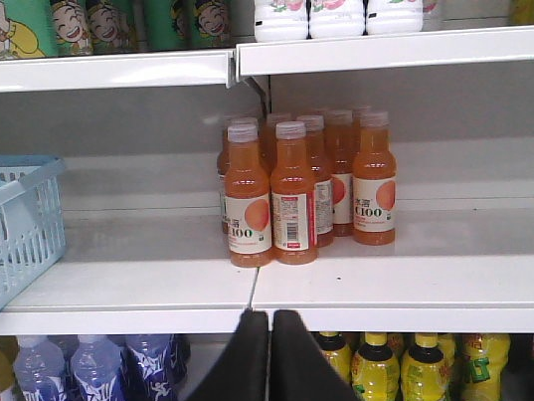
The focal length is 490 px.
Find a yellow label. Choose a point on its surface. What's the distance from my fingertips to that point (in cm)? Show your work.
Where the fingertips would meet: at (270, 346), depth ≈ 12.0 cm
Yellow label: at (423, 378), depth ≈ 68.2 cm
Forward = object depth − fingertip depth = 68.2 − 12.0 = 56.2 cm
Right of the fingertips ≈ 21.1 cm
Down from the fingertips ≈ 18.3 cm
Total distance = √(forward² + right² + down²) = √(56.2² + 21.1² + 18.3²) = 62.8 cm
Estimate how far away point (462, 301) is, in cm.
57.8
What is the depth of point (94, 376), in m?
0.732
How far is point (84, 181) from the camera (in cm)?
93.2
